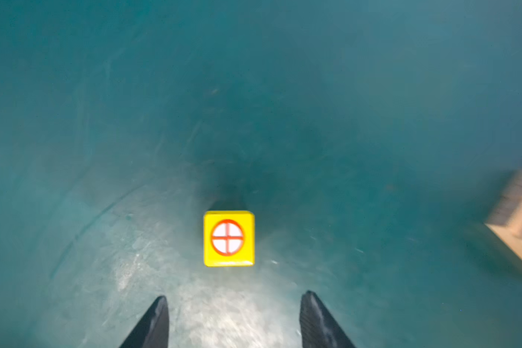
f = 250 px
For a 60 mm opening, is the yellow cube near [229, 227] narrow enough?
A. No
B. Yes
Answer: B
